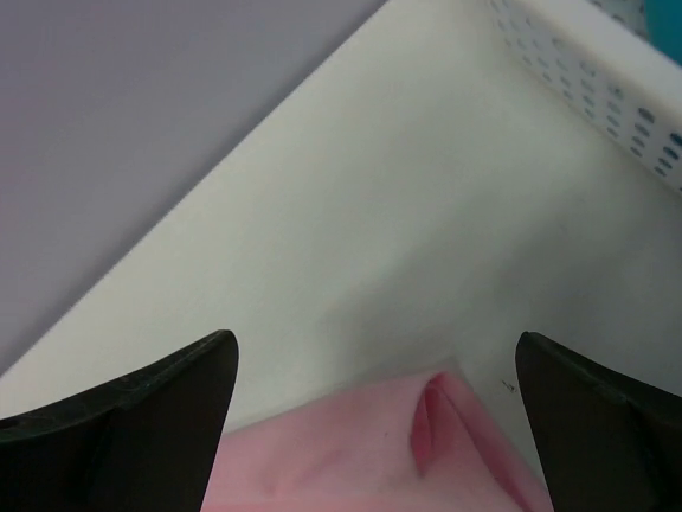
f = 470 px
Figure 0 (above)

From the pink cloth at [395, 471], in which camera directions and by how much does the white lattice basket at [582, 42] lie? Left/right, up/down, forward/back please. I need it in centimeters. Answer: right 4, up 14, back 8
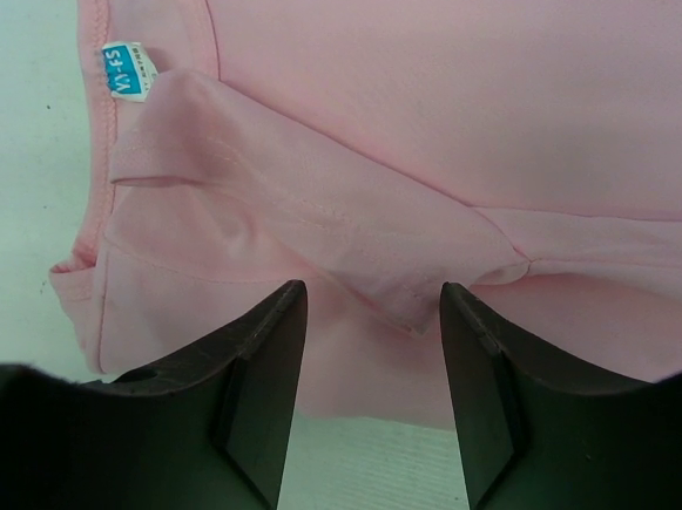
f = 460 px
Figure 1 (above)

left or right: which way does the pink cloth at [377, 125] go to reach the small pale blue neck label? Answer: left
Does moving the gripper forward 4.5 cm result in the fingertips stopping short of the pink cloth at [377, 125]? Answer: Yes.
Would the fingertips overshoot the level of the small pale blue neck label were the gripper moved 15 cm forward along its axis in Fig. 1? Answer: Yes.
